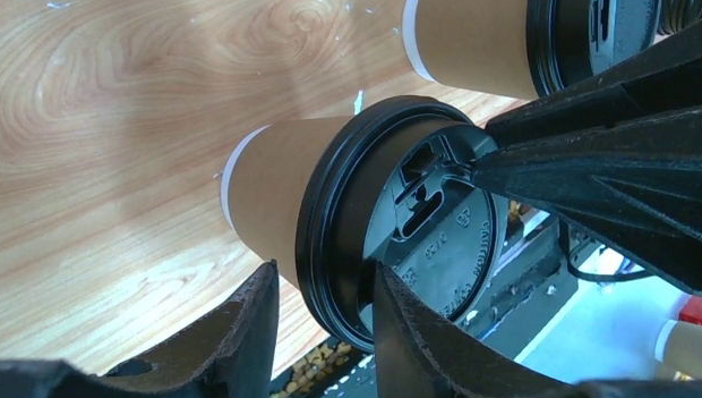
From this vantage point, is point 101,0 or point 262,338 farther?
point 101,0

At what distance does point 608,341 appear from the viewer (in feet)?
1.90

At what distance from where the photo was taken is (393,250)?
152 millimetres

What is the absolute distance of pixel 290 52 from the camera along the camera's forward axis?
229 millimetres

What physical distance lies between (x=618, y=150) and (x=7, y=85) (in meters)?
0.19

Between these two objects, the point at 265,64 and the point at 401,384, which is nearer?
the point at 401,384

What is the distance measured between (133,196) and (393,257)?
0.365ft

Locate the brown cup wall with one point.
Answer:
[276, 194]

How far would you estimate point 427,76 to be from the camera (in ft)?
0.93

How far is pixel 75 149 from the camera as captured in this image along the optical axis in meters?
0.18

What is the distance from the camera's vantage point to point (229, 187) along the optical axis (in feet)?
0.69

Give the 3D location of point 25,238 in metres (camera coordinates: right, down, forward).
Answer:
(-0.119, 0.014, 0.172)

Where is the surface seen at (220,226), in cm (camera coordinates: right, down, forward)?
(-6.0, 1.3, 22.2)

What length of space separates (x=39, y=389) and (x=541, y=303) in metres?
0.46

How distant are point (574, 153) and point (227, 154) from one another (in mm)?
142

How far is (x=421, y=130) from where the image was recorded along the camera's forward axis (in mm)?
147

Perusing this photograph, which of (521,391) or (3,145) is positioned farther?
(3,145)

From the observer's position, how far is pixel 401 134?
14.8cm
